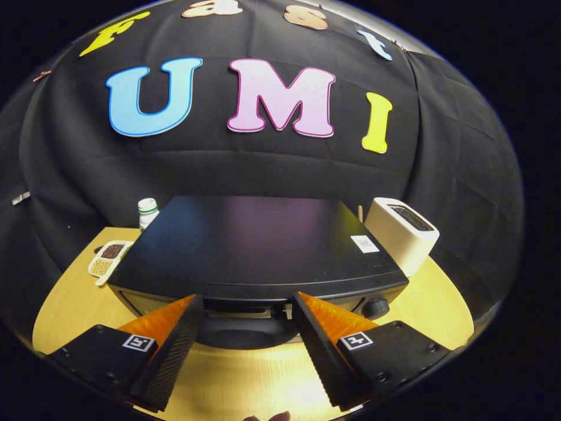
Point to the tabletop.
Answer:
(70, 304)

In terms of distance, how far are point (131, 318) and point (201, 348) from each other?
0.493 feet

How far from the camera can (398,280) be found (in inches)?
6.77

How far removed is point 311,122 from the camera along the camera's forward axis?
0.574 meters

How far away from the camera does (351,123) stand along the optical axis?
0.613m

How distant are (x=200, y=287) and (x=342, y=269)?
0.459 ft

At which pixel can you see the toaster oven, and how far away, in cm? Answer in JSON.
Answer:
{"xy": [254, 245], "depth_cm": 20.4}

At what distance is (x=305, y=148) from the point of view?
2.024 ft

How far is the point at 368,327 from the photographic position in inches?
3.19

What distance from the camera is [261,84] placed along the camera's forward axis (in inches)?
18.33

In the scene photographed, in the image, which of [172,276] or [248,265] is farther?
[248,265]

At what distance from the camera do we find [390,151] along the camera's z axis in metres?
0.726

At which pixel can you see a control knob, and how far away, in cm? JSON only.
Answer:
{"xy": [377, 306], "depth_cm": 17.1}

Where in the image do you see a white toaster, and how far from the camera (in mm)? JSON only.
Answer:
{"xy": [402, 234], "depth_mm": 389}

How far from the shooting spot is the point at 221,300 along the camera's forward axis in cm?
13.4

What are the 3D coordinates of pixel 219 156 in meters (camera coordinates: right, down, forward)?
(-0.184, -0.193, 0.552)

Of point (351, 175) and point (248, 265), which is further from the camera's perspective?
point (351, 175)

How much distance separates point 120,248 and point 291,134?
0.636 meters

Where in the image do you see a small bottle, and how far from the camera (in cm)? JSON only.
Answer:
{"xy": [147, 211], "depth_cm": 30.1}

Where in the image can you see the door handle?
(245, 327)

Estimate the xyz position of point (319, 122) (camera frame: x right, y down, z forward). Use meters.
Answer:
(0.143, -0.341, 0.581)

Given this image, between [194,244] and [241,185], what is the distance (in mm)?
452

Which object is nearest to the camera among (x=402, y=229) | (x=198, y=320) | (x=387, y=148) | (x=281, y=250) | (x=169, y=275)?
(x=198, y=320)
